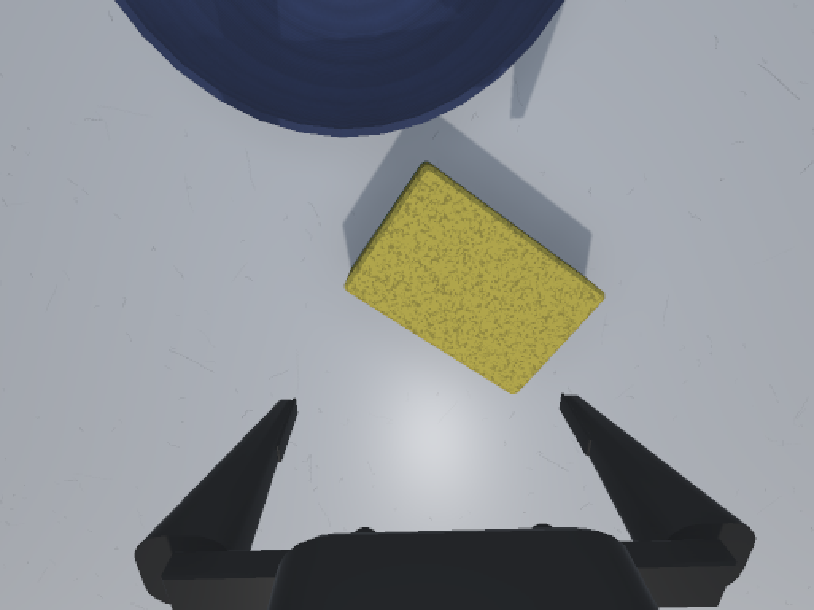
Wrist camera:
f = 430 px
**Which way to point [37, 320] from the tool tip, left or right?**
left

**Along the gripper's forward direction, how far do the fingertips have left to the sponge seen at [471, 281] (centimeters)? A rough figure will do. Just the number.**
7

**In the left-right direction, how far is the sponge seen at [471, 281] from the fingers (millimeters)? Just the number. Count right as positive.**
25

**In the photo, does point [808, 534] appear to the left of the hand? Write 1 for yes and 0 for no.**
0

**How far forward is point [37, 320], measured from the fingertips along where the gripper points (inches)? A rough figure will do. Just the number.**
4

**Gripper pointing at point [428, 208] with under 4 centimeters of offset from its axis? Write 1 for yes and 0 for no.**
0

